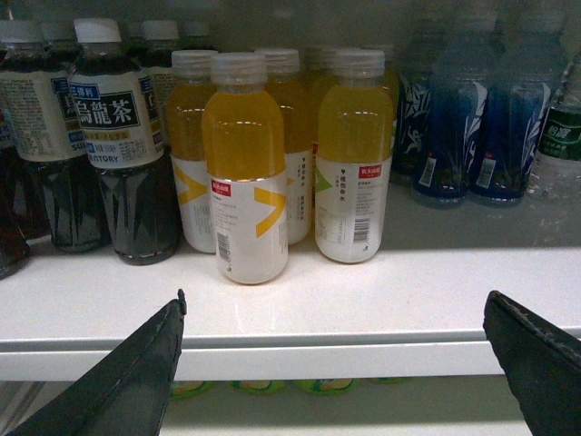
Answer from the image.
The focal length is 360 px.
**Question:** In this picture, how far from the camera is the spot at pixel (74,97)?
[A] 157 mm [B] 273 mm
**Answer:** B

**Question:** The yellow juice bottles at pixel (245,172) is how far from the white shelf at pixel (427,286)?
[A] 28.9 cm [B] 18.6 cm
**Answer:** B

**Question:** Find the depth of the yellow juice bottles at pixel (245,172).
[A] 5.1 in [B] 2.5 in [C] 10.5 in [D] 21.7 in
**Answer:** C

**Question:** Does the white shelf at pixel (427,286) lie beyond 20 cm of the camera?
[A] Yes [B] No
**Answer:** A

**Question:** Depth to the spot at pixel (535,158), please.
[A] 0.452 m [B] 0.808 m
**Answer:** A

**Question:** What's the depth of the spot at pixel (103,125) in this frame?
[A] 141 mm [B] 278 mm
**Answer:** B

